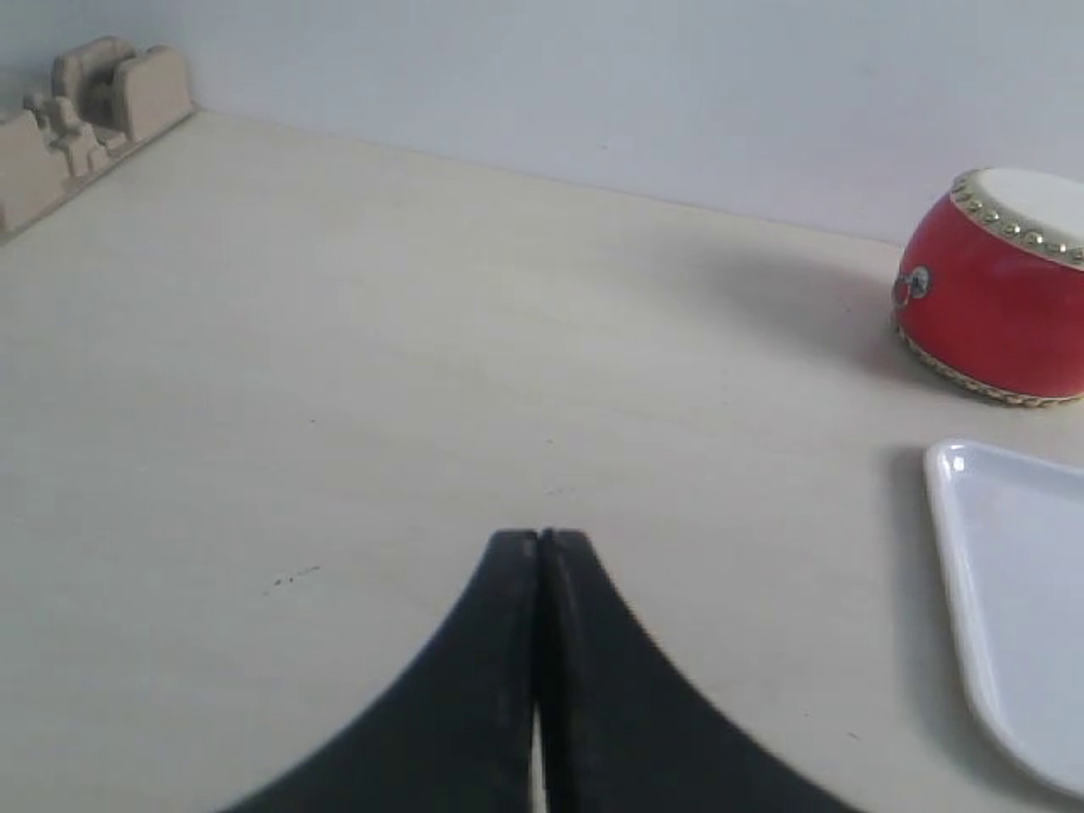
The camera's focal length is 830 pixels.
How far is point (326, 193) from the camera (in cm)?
59.6
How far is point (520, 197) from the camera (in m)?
0.639
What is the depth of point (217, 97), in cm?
67.5
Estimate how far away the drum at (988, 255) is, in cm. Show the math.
True span ≈ 13.8 cm
Edge pixels: (988, 168), (988, 395)
Apparent span = 395 − 168 = 227 px
Distance = focal length × true span / apparent span = 830 × 13.8 / 227 = 50.5 cm
